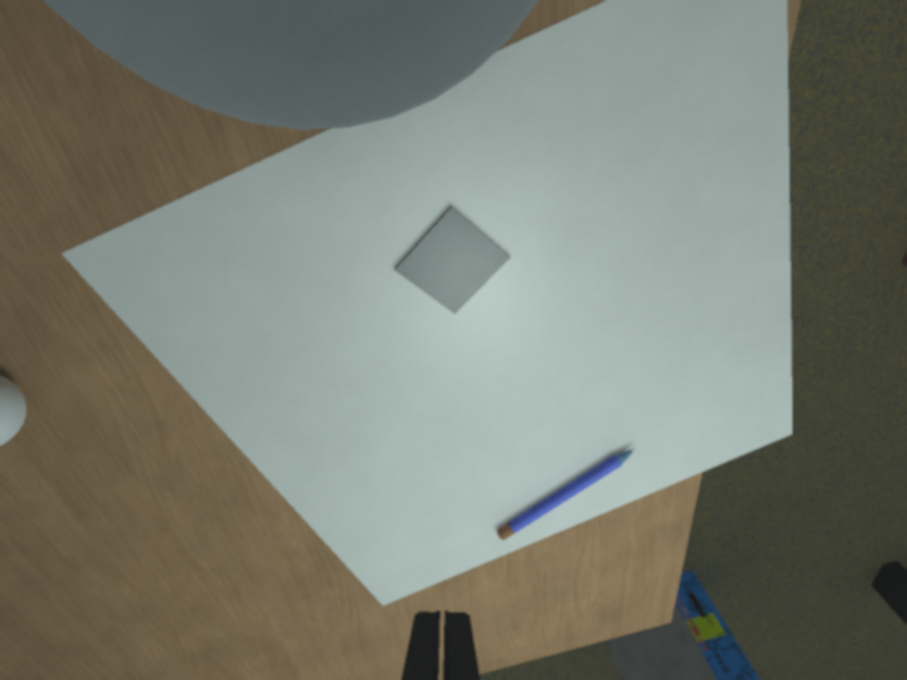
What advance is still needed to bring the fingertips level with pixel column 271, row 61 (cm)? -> 18.5
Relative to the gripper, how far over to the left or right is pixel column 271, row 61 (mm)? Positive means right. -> -76
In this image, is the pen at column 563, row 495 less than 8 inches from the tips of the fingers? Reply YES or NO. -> NO
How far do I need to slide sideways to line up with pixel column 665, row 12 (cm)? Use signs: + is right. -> +10.5
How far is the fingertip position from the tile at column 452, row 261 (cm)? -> 23.3
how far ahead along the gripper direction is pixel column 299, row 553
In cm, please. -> 25.8
